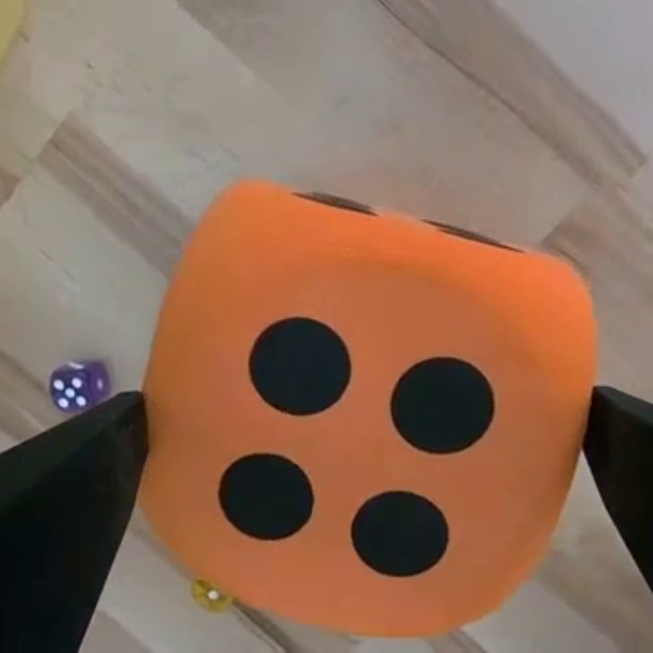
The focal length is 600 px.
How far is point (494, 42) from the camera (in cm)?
16.0
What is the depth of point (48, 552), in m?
0.075
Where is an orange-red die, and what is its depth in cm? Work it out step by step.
Position in the image: (372, 361)
Edge pixels: (149, 365), (570, 475)
Size in pixels = sqrt((570 - 149)^2 + (475 - 365)^2) = 435 px
Actual size: about 7.7 cm
Distance from the camera = focal length * actual size / size in pixels = 600 * 7.7 / 435 = 10.6 cm
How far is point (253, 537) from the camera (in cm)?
10.8
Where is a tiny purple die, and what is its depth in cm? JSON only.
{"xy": [78, 380], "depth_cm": 18.2}
